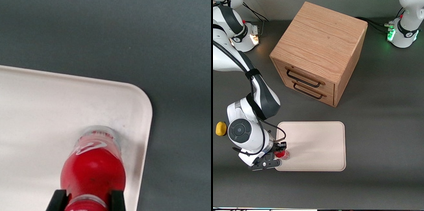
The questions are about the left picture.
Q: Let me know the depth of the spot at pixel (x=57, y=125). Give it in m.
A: Roughly 0.305 metres.
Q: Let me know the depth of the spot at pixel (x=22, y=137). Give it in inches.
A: I'd estimate 12.1 inches.
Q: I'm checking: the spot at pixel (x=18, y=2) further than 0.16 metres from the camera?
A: Yes
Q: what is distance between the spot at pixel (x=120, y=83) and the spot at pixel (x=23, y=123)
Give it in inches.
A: I get 5.1 inches.
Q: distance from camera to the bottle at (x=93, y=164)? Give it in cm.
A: Around 16.8 centimetres.
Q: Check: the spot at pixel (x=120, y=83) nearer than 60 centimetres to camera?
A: Yes
